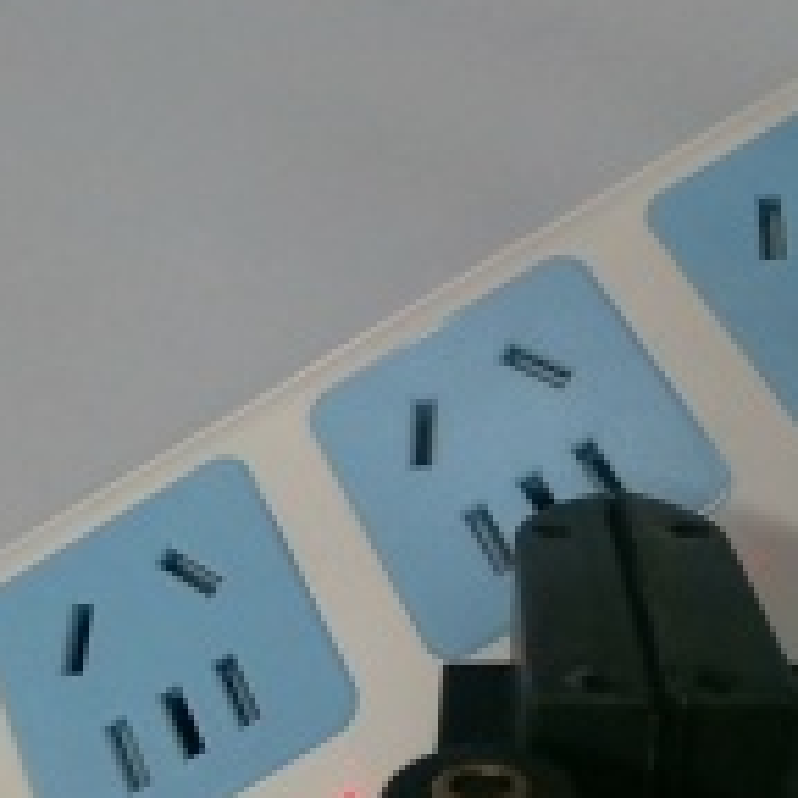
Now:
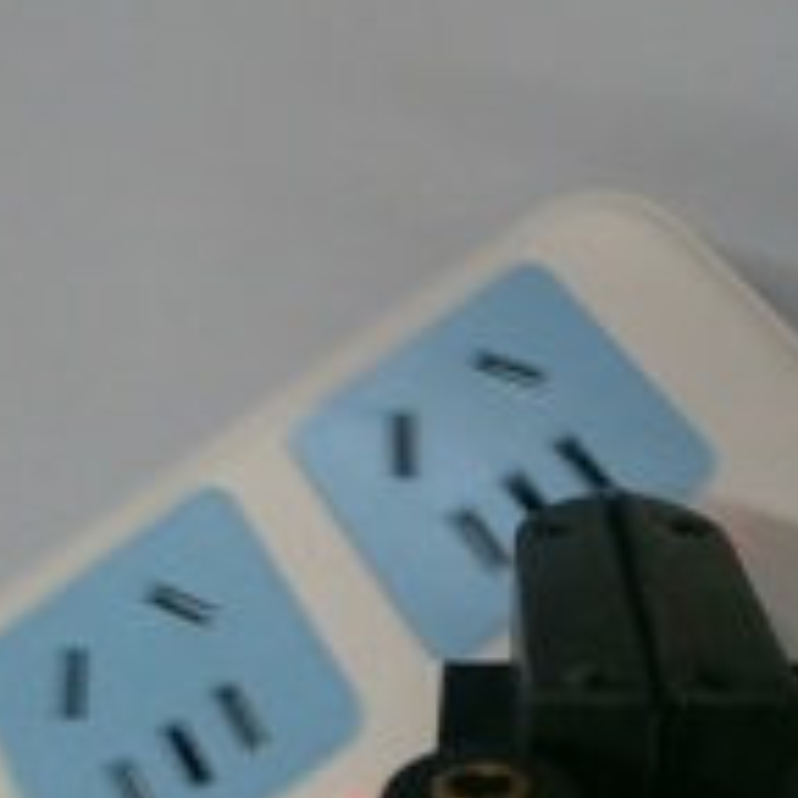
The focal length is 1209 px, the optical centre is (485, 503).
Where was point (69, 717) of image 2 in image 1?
[417, 462]
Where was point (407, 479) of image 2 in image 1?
[773, 261]
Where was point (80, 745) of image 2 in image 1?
[429, 489]
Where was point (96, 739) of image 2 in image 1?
[447, 485]
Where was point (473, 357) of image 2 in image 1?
out of view
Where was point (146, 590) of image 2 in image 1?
[497, 348]
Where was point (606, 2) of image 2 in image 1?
out of view
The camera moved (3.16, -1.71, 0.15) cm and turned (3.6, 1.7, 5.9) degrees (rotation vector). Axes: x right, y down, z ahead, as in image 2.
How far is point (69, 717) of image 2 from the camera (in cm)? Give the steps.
Match in image 1: (417, 462)
Lens distortion: small
Without the rotation = (417, 462) rotated by (-3.6, -1.7, -5.9) degrees = (381, 547)
Shift in x = 381 - 69 = 312 px
Pixels from centre = 381 - 485 = -104 px
Depth = (focal length * move right - pixels from centre * move ahead) / shift = (1209 * 3.16 - (-104) * 0.15) / 312 = (3820.44 - (-15.6)) / 312 = 3836.04 / 312 = 12.3 cm
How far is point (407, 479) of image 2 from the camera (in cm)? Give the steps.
Match in image 1: (773, 261)
Lens distortion: small
Without the rotation = (773, 261) rotated by (-3.6, -1.7, -5.9) degrees = (710, 314)
Shift in x = 710 - 407 = 303 px
Pixels from centre = 710 - 485 = 225 px
Depth = (focal length * move right - pixels from centre * move ahead) / shift = (1209 * 3.16 - 225 * 0.15) / 303 = (3820.44 - 33.75) / 303 = 3786.69 / 303 = 12.5 cm
